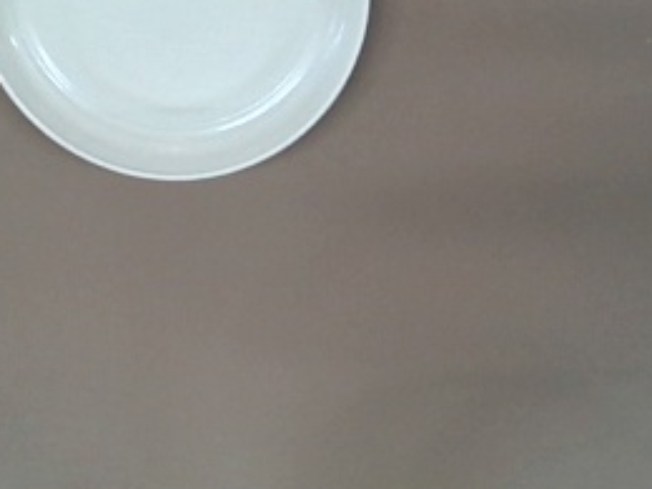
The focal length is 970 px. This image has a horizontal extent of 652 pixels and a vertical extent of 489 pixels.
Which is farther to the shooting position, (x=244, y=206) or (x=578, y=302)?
(x=578, y=302)

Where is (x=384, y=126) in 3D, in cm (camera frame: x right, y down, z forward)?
(3.2, -6.5, 53.2)

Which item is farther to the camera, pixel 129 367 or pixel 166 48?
pixel 129 367

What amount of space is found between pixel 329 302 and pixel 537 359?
13.3cm

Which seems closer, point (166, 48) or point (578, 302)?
point (166, 48)

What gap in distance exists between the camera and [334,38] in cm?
49.5

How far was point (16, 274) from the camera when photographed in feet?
1.84

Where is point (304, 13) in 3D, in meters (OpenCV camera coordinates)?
(-0.011, -0.120, 0.496)

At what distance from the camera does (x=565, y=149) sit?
54.4 centimetres

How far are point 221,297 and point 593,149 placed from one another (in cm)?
22.7

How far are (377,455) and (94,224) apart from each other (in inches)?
9.14

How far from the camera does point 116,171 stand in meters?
0.51

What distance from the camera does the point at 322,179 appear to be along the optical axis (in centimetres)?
54.3

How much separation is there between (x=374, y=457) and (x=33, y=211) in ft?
0.86

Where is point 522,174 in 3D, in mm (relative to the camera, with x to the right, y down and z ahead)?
(109, -40, 549)

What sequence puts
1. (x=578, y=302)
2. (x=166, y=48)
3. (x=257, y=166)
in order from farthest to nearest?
(x=578, y=302) > (x=257, y=166) > (x=166, y=48)

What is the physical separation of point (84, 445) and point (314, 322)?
0.553 feet

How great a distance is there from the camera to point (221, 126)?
1.703 feet

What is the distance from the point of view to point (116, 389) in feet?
1.96

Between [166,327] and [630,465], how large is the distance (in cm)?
30.9

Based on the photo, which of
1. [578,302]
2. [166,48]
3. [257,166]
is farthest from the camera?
[578,302]

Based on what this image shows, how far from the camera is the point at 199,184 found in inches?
21.29

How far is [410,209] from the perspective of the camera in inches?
21.81
